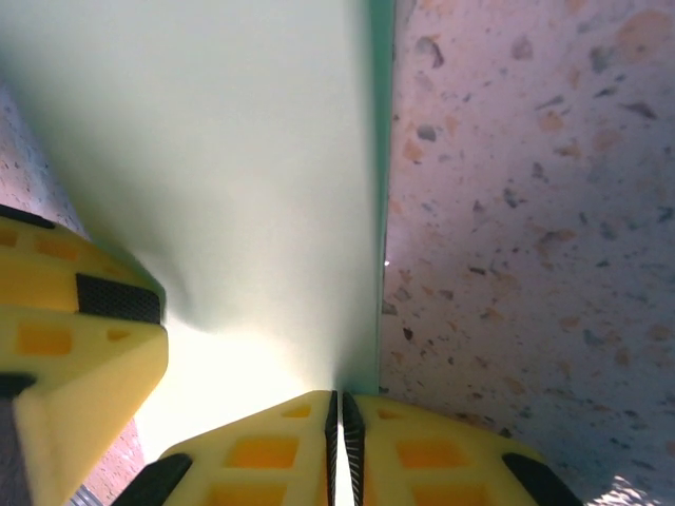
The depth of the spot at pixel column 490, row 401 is 7.1 cm.
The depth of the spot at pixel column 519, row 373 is 6.6 cm.
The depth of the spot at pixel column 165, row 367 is 10.5 cm.
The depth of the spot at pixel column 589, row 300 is 5.6 cm.
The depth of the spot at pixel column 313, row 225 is 7.7 cm.
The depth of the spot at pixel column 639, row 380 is 5.6 cm.
